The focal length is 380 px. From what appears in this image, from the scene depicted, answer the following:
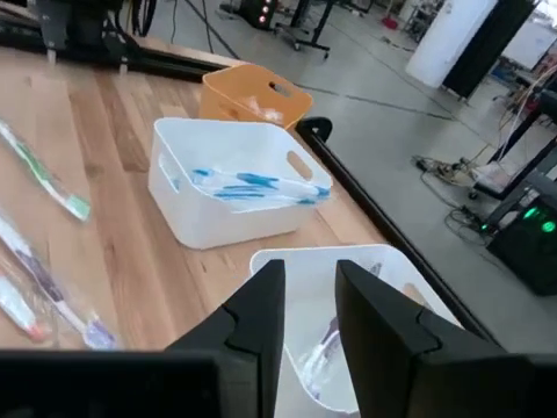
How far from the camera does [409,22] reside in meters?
5.92

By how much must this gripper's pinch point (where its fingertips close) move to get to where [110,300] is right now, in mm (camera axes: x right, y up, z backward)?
(-154, -59, -212)

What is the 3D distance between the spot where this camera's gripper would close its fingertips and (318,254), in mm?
255

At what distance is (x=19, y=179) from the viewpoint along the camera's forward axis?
379 millimetres

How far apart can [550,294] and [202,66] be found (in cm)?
279.0

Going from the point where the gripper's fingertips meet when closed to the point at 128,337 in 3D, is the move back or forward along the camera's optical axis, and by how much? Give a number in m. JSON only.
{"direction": "forward", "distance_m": 0.194}

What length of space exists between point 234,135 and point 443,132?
4.79 metres

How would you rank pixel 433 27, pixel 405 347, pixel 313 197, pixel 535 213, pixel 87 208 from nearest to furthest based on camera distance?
pixel 405 347 → pixel 87 208 → pixel 313 197 → pixel 535 213 → pixel 433 27

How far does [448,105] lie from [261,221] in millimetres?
5997

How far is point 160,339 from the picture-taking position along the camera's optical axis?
0.31m

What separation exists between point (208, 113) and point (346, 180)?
25.8 cm

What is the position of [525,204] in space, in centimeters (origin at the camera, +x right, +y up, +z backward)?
(185.7, 3.0, -283.0)

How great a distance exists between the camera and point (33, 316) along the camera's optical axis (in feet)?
0.93

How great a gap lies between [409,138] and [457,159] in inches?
24.35

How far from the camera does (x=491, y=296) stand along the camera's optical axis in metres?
2.28

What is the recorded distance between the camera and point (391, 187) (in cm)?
289.9

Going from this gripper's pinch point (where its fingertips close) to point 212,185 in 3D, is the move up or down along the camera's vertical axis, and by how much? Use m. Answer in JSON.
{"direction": "up", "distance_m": 0.048}

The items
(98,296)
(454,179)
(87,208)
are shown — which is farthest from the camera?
(454,179)

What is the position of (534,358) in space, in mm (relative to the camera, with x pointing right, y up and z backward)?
(25, -14, -36)

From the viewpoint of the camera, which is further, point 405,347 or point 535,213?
point 535,213

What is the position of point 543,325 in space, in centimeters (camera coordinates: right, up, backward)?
(160.0, -70.4, -226.2)

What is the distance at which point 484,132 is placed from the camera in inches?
204.26

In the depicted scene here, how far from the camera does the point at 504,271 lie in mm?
2593

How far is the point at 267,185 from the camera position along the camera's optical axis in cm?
44.0

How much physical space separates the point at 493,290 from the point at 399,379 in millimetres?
2667

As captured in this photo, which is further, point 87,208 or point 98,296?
point 87,208

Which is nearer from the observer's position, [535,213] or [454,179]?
[535,213]
